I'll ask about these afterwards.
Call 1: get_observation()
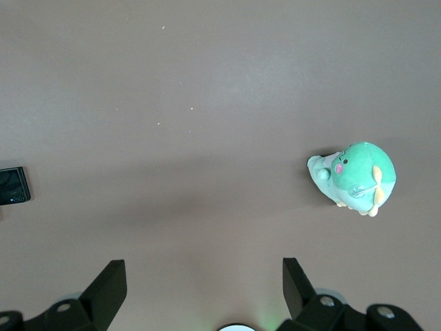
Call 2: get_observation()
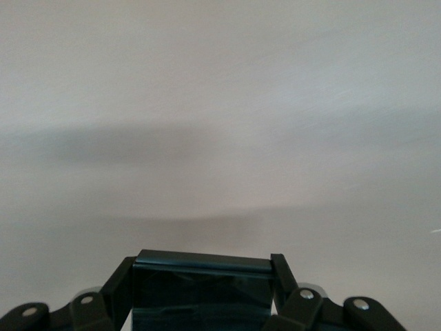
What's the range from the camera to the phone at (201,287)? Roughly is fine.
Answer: 5in.
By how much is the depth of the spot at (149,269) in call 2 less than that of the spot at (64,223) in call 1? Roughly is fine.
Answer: 20in.
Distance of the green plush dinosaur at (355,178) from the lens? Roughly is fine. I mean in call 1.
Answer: 18in.
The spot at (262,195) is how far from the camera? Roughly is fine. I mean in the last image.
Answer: 9in.
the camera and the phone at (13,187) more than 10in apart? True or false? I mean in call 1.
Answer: True.
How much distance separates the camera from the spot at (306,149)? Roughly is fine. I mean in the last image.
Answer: 9in.
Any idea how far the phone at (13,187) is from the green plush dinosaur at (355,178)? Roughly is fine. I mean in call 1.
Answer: 29in.
